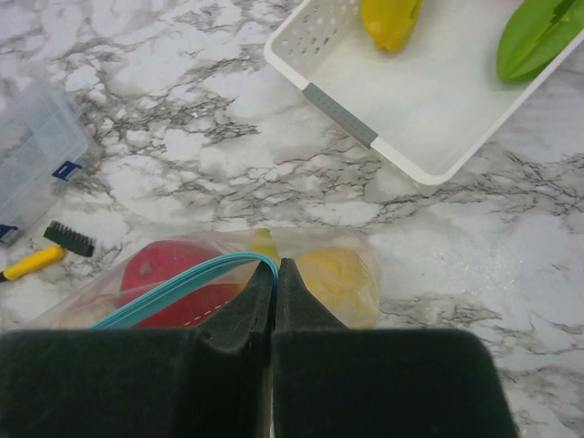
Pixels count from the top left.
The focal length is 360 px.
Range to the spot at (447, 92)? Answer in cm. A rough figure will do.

Along the camera's viewing axis, the spot at (447, 92) is 36 centimeters out.

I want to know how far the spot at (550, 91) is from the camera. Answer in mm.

From where the picture was taken, the spot at (550, 91) is about 340 millimeters away.

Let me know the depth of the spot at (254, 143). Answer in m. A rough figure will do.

The spot at (254, 143) has a depth from the camera of 0.41 meters.

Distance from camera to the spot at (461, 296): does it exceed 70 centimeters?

No.

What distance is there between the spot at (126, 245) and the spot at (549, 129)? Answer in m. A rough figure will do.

The 3D distance between the spot at (126, 245) and the spot at (549, 129) comes to 0.47 meters.

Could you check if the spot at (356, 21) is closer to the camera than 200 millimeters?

No.

